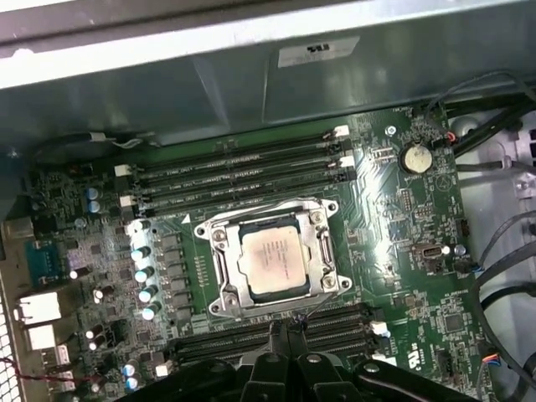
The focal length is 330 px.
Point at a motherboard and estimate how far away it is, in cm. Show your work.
Location: (170, 251)
Edges: (27, 257), (469, 251)
Size in the image = √((469 - 27)² + (257 - 251)²) = 442 px
Actual size ≈ 31.1 cm
Distance from the camera = focal length · actual size / size in the image = 330 · 31.1 / 442 = 23.2 cm
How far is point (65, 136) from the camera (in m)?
0.18
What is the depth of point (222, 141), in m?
0.24
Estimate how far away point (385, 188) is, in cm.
24.0
